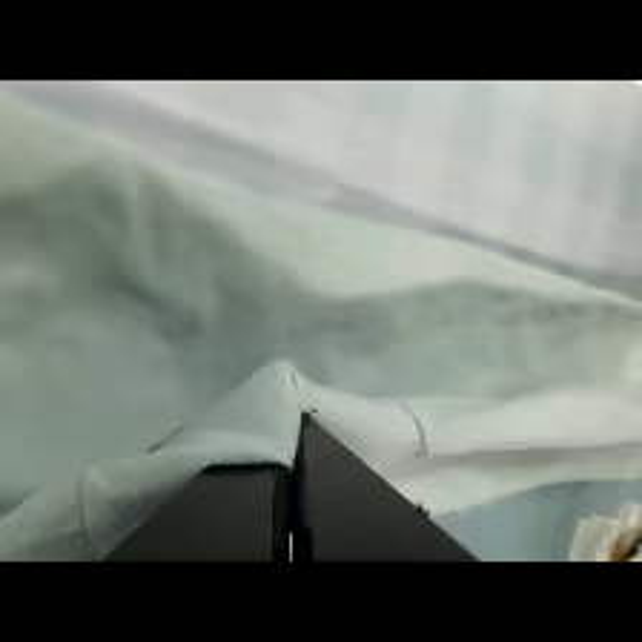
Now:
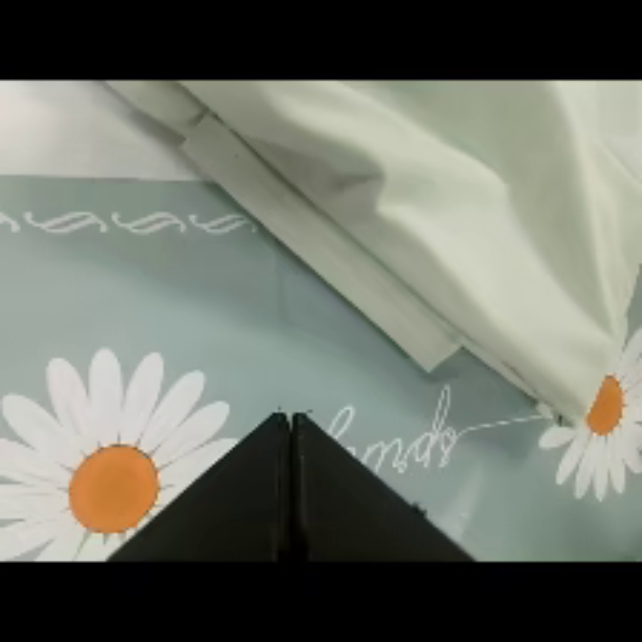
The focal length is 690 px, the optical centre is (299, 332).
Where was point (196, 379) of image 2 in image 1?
out of view
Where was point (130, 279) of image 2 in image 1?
out of view
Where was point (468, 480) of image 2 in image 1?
out of view
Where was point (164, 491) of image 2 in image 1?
out of view
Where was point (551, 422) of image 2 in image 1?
out of view
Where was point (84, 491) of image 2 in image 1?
out of view
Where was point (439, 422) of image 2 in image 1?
out of view
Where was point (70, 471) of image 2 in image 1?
out of view
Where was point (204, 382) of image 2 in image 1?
out of view
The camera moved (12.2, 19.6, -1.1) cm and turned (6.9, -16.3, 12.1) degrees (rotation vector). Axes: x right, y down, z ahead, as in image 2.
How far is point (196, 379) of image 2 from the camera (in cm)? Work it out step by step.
Match in image 1: out of view, so can't triangulate
Depth by eye ≈ 30.6 cm
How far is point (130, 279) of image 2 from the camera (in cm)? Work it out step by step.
Match in image 1: out of view, so can't triangulate
Depth by eye ≈ 29.2 cm
